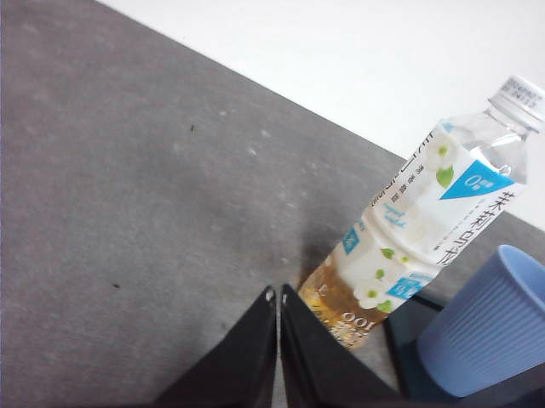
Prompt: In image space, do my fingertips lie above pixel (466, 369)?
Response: Yes.

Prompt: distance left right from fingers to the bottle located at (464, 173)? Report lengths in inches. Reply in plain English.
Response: With respect to the gripper tips, the lateral displacement of the bottle located at (464, 173) is 3.9 inches right.

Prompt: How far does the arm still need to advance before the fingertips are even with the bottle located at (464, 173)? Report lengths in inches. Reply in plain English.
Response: Ignoring sideways offset, the bottle located at (464, 173) is ahead of the fingertips along the tool axis by 3.9 inches.

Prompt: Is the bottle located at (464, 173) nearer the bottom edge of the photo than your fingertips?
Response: No.

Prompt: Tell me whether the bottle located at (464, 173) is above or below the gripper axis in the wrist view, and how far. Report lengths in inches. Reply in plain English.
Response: Measured in the wrist cam image, the bottle located at (464, 173)'s vertical distance from the end effector's aim line is 0.5 inches up.

